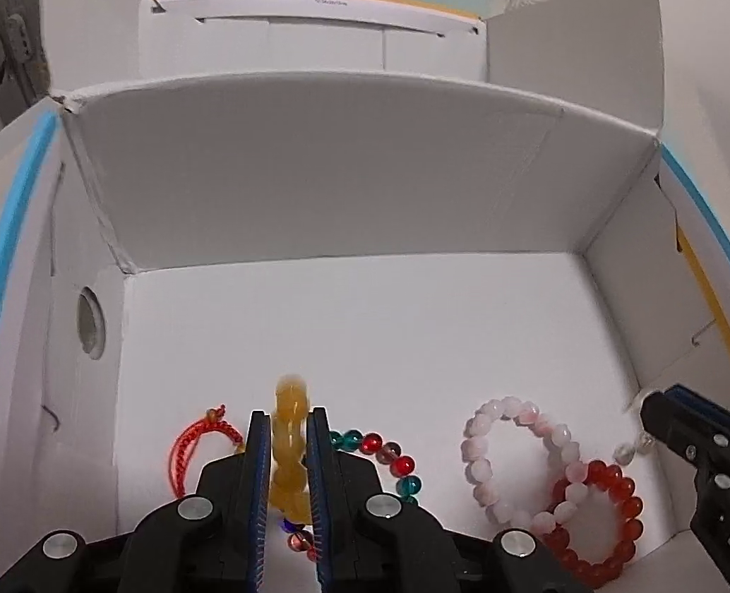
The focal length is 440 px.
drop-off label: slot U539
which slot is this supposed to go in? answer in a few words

slot U539

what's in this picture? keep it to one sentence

a black gripper is holding some yellow beads inside a white cardboard box, with several colorful bracelets lying on the bottom.

Find the depth of the amber beads at (292, 424). Measure in centimetres. Leave out the unit.

11.3

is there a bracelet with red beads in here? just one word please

yes

Hey, which is nearer the camera, the surface at (39, 411) or the surface at (157, 361)?

surface at (39, 411)

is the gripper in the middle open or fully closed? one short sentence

it's slightly open, with its fingers closed around the yellow beads.

